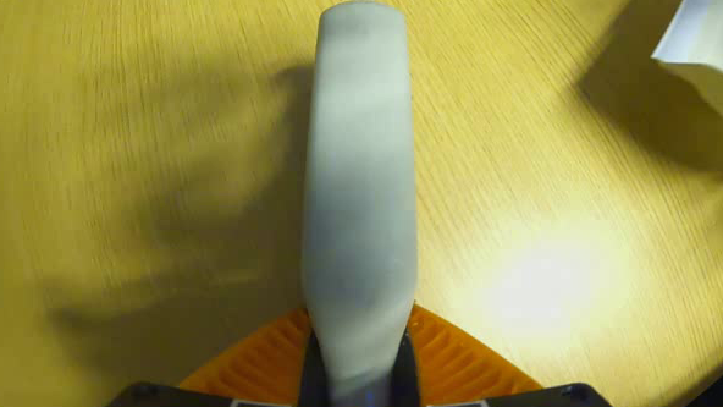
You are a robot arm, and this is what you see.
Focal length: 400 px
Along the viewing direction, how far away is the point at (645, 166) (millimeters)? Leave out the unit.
198
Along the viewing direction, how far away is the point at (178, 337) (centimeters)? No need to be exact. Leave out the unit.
19
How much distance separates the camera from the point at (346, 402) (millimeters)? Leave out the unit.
106
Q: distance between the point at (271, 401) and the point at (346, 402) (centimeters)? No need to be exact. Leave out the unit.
3
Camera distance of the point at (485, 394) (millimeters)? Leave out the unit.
89
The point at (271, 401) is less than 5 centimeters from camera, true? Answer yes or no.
No
